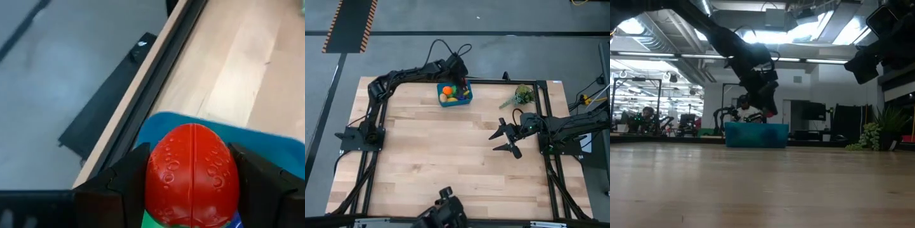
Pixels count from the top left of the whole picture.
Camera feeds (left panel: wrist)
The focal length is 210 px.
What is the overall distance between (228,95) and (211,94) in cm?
1.9

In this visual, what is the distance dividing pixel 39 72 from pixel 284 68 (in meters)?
1.400

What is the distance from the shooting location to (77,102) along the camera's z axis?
1.217 meters

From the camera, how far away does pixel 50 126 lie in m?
1.189

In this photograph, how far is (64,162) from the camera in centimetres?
111.0

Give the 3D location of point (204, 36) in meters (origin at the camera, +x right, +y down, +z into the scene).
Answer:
(0.066, -0.098, 0.254)

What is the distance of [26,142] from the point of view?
3.860 ft

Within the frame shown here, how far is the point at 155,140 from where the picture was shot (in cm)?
15.8

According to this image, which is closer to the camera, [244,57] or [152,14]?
[244,57]

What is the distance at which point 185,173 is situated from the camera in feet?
0.242

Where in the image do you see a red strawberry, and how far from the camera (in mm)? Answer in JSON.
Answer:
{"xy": [192, 174], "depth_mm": 73}

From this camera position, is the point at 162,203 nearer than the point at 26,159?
Yes

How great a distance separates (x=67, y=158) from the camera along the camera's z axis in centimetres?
111.5

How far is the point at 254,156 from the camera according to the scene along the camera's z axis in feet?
0.265

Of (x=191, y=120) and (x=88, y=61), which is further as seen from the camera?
(x=88, y=61)

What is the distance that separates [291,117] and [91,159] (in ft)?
0.702

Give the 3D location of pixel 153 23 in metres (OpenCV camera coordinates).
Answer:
(0.009, -0.589, 1.346)

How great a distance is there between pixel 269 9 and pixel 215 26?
0.077 metres
